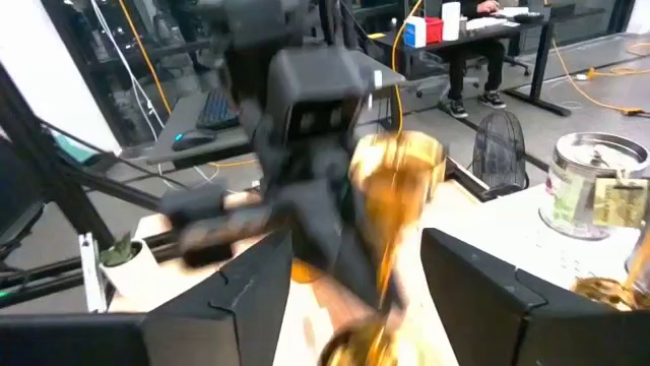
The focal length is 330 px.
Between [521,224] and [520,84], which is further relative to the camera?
[520,84]

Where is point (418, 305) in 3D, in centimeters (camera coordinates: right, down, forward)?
(12.5, 17.8, 48.0)

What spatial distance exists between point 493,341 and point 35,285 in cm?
84.2

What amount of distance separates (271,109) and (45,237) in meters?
3.115

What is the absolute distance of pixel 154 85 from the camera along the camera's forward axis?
10.685ft

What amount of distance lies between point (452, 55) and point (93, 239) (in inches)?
115.11

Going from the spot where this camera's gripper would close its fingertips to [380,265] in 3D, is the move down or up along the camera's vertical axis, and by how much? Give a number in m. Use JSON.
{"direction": "down", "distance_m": 0.019}

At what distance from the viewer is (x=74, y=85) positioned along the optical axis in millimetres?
2959

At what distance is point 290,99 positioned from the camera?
0.558 feet

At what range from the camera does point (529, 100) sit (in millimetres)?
3004

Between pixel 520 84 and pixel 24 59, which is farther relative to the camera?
pixel 520 84

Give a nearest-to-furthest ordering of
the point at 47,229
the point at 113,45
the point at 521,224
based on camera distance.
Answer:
the point at 521,224, the point at 47,229, the point at 113,45

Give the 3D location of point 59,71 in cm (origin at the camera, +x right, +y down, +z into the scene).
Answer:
(-237.4, -96.4, 283.9)

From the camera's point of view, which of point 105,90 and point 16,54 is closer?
point 16,54

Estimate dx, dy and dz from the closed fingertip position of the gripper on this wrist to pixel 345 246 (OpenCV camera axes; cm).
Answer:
(-0.4, 1.2, 5.0)

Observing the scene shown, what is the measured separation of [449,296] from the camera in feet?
0.284

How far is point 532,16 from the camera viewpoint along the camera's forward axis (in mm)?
2470

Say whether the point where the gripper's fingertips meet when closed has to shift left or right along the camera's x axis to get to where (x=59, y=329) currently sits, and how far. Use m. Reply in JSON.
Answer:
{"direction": "left", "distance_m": 0.039}

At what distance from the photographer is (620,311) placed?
43mm

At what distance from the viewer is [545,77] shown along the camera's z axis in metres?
3.327

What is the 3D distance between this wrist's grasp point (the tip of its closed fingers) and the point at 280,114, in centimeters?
10.0

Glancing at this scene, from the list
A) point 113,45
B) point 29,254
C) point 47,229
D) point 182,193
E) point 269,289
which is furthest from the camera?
point 113,45

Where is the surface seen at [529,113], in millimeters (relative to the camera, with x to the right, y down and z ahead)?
(1705, -604, 2854)

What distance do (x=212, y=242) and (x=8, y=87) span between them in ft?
1.629

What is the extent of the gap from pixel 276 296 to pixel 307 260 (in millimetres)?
90

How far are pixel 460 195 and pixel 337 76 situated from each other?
0.584m

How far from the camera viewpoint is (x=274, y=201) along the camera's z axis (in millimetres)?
179
